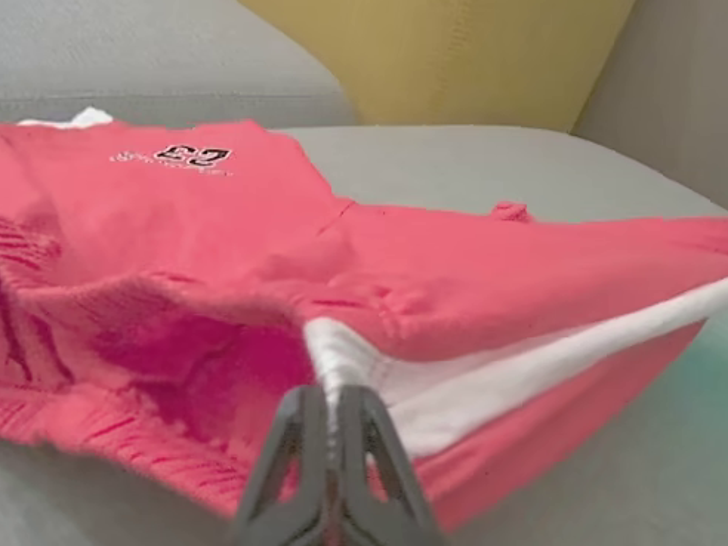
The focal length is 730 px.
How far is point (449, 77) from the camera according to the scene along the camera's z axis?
759mm

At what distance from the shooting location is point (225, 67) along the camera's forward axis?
2.135ft

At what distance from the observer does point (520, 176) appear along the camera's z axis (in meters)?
0.523

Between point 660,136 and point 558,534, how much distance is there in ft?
2.555

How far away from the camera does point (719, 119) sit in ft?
2.828

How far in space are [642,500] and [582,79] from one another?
2.301ft

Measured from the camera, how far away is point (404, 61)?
2.516 ft

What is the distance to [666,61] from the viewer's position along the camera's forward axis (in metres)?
0.892

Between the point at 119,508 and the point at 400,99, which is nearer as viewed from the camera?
the point at 119,508

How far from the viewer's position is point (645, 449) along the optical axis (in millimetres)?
286

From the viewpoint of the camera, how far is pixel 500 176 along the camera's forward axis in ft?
1.666

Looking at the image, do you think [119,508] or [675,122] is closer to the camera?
[119,508]

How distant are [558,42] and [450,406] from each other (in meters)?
0.733

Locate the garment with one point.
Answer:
(156, 193)

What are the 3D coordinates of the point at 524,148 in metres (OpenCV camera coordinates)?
(0.128, -0.099, 0.601)

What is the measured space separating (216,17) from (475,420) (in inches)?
26.14

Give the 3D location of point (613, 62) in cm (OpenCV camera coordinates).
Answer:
(30.6, -25.6, 93.4)
